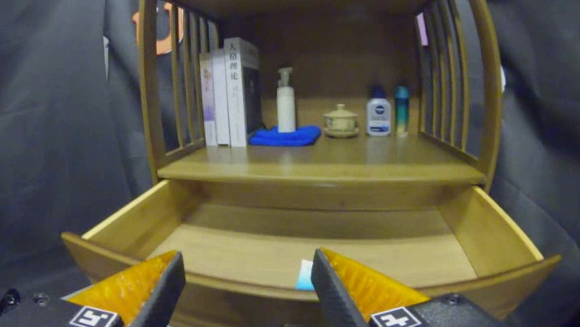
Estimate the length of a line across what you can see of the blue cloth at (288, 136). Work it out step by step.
Physical size ≈ 15.9 cm
Edges: (249, 140), (320, 134)
Size in the image = √((320 − 249)² + (140 − 134)²) = 71 px
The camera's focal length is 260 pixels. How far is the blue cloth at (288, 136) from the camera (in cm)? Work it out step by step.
Distance = focal length × physical size ÷ size in the image = 260 × 15.9 ÷ 71 = 58.2 cm
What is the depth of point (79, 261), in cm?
23.8
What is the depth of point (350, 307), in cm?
8.1
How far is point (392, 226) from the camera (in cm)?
38.4
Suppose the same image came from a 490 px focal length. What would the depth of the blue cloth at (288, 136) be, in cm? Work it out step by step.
Distance = focal length × physical size ÷ size in the image = 490 × 15.9 ÷ 71 = 109.7 cm
